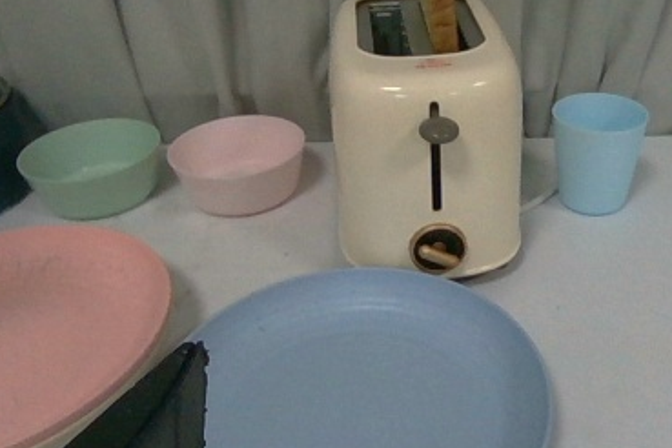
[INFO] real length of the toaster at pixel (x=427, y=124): 7 inches
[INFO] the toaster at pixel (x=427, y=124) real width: 5 inches
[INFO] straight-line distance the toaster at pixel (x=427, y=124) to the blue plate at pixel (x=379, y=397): 7 inches
